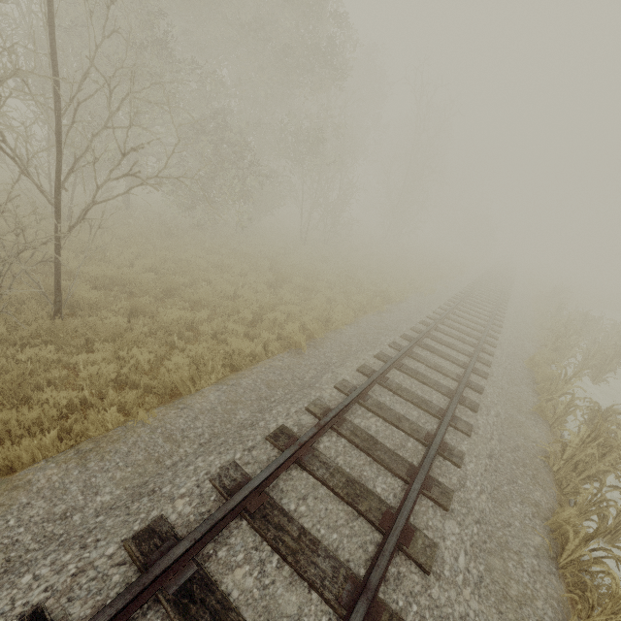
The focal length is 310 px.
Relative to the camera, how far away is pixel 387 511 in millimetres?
3922

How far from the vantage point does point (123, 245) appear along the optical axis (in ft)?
37.2

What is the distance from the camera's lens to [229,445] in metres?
4.32

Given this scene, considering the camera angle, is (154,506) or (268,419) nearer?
(154,506)

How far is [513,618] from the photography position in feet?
11.1

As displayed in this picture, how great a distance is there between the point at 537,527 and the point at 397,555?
2.60 metres

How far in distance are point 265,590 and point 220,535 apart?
68cm

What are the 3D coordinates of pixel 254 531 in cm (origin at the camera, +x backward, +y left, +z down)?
(-338, 61, 240)

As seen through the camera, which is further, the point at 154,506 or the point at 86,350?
the point at 86,350

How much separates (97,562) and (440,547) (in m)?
3.65

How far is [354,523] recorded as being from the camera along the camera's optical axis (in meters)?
3.74

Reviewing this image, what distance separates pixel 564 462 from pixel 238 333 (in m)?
7.32

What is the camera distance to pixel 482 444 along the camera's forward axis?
5750 mm

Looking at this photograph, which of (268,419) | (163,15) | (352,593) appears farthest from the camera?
(163,15)

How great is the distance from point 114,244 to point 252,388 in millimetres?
9319

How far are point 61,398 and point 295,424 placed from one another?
350 cm

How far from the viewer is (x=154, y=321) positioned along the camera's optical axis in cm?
731

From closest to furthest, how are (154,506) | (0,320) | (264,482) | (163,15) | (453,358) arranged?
(154,506)
(264,482)
(0,320)
(453,358)
(163,15)

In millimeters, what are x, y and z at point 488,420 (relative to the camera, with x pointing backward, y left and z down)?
(-6531, -3745, 2317)

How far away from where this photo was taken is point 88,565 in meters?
2.77

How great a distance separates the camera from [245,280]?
11367mm

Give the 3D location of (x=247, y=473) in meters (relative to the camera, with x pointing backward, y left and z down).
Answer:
(-3.99, 0.81, 2.09)

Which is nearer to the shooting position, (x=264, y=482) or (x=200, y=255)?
(x=264, y=482)
